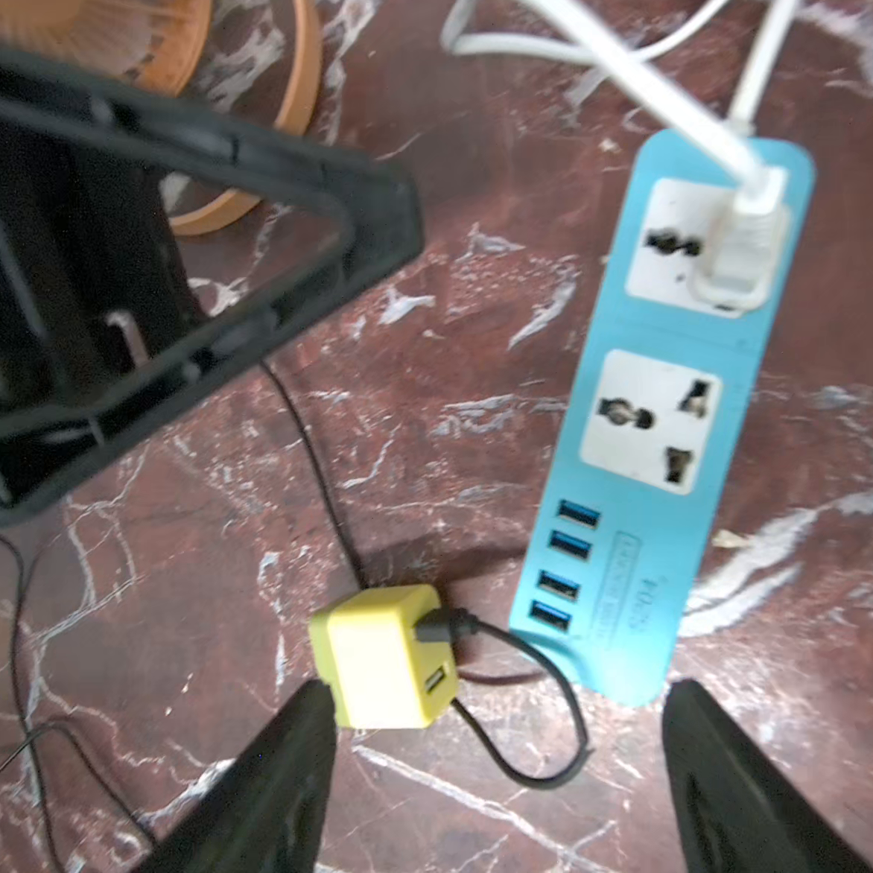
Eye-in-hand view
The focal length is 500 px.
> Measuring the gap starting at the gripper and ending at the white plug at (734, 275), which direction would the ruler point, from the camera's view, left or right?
Right.
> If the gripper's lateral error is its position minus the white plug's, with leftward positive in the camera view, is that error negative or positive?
Positive.
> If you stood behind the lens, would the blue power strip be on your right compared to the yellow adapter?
Yes.
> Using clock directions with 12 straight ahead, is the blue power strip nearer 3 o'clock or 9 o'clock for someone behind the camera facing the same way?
3 o'clock.
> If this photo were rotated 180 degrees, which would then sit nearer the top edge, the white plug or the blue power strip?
The blue power strip.
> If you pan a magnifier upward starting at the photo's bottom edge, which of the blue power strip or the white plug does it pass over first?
The blue power strip.
